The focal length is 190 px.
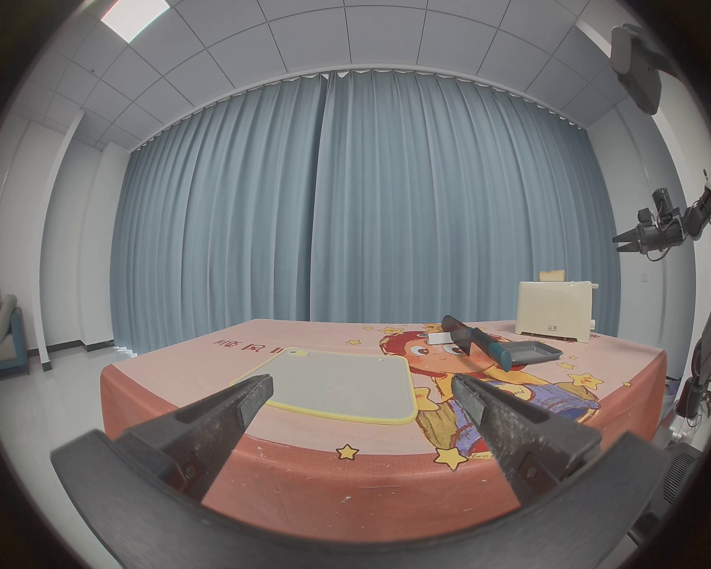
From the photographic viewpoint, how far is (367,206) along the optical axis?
3.863 ft

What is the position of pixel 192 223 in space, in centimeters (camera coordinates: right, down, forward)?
(-138.8, -51.3, 128.3)

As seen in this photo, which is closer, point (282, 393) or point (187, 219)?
point (282, 393)

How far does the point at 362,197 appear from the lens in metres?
1.189

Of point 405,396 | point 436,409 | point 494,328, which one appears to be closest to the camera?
point 436,409

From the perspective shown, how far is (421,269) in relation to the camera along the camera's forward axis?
3.738 ft

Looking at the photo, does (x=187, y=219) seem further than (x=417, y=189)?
Yes

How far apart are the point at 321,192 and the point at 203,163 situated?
4.227 feet

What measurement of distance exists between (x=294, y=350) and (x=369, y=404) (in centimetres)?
23.0

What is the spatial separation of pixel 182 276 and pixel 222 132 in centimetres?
139.5

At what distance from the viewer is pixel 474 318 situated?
1.133 meters

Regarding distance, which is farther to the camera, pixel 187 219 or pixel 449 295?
pixel 187 219

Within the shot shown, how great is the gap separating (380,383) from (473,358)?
21.3 centimetres

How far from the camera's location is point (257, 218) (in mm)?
1225

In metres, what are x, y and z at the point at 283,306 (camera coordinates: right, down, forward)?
(-0.464, 0.146, 1.197)

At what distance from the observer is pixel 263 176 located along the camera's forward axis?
1.225 meters

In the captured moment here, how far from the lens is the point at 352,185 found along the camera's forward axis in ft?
3.813

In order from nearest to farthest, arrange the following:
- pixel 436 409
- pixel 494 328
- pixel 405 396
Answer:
pixel 436 409
pixel 405 396
pixel 494 328

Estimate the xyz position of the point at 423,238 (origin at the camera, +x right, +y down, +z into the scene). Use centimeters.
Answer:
(42.7, -28.6, 114.3)

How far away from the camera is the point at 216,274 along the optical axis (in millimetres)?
1269

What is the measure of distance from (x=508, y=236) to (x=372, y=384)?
1.415 m

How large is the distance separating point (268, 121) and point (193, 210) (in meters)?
0.981

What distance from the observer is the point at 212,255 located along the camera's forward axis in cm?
126.7
